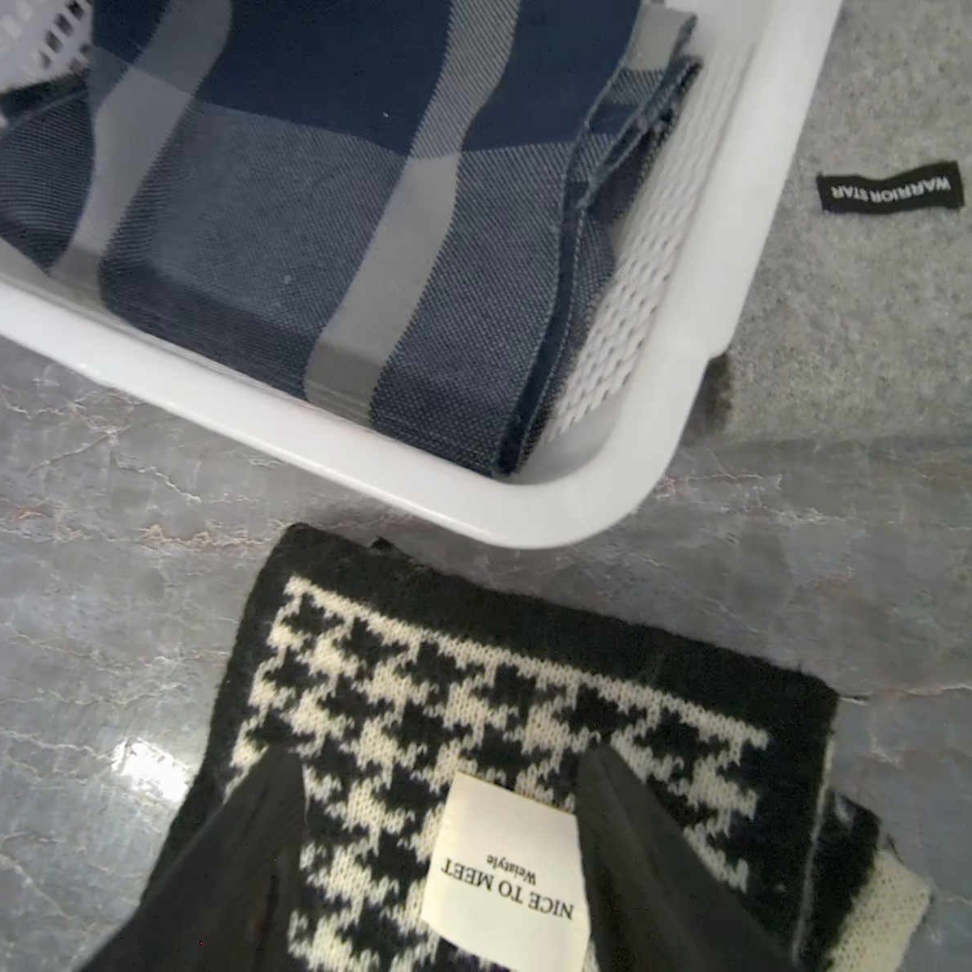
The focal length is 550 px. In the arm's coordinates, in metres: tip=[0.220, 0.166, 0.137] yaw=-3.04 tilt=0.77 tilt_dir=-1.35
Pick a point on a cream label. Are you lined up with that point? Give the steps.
Cream label: at (509, 868)
Where the gripper would land, going straight down: (472, 735)
Offset right in the picture ~ 0.011 m
Offset up in the picture ~ -0.035 m
Picture right, in the arm's axes = (cos(yaw), sin(yaw)) = (cos(-3.04), sin(-3.04)) = (-0.995, -0.101)
Picture up, in the arm's axes = (-sin(yaw), cos(yaw)) = (0.101, -0.995)
Move = offset right * picture right + offset up * picture up = 0.011 * (-0.995, -0.101) + (-0.035) * (0.101, -0.995) = (-0.014, 0.034) m
Target = tip + move = (0.220, 0.166) + (-0.014, 0.034) = (0.206, 0.200) m
Distance to move = sqrt((-0.014)**2 + 0.034**2) = 0.037 m
Lined up (within 0.02 m)? 0.037 >= 0.02, so no
